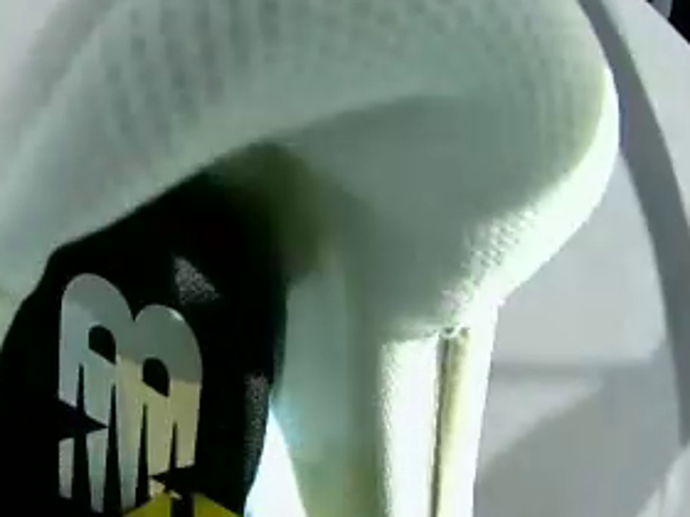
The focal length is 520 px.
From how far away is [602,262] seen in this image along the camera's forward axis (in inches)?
10.17

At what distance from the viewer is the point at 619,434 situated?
256mm

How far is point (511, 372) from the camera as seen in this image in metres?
0.20

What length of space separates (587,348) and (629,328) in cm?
5.4

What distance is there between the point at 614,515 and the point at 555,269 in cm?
15.6

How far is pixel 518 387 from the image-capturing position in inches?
8.12

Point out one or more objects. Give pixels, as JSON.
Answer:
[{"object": "white mesh heel collar", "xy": [348, 40]}, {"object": "black insole", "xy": [139, 397]}]

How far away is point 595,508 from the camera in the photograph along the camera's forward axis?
23.9cm

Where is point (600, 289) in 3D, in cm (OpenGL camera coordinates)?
(13.7, -1.3, -25.3)

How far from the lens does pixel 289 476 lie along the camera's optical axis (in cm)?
13.9

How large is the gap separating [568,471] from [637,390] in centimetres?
8.5

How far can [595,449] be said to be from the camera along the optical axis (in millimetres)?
239

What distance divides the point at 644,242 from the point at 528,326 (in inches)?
5.78

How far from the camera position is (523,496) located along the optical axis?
20.3 cm

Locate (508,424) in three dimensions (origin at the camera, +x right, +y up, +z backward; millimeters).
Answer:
(70, -65, -201)
